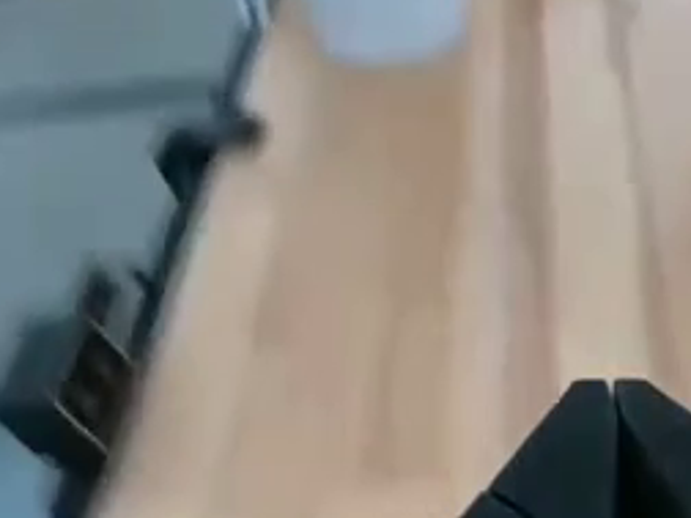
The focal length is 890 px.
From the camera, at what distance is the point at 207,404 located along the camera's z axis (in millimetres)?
399

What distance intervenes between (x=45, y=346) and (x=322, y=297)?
0.384ft

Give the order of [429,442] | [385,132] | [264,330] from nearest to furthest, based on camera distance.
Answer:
[429,442] < [264,330] < [385,132]

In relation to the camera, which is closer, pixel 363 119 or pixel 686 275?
pixel 686 275

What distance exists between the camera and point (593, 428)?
8.5 centimetres

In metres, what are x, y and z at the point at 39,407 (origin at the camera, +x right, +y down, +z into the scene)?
(-0.111, 0.056, 0.358)

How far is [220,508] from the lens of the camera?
360 mm

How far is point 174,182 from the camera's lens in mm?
516

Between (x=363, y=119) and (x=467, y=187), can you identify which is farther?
(x=363, y=119)

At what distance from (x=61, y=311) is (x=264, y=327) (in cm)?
8.4

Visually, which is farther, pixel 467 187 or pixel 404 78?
pixel 404 78

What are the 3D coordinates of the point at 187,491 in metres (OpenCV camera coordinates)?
(-0.060, 0.093, 0.370)

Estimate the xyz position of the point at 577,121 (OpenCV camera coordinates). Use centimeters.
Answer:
(12.2, -7.2, 45.5)

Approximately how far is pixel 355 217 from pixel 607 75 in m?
0.162

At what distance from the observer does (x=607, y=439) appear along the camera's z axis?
8.2 cm

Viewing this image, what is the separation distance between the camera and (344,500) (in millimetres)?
344

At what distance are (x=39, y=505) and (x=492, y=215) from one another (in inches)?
9.11

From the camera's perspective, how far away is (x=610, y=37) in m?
0.498

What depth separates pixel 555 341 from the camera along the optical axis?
1.195ft

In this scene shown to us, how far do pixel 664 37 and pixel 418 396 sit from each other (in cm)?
26.5

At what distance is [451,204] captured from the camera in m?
0.439

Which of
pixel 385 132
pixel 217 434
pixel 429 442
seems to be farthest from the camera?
pixel 385 132

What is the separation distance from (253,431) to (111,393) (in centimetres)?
6.0
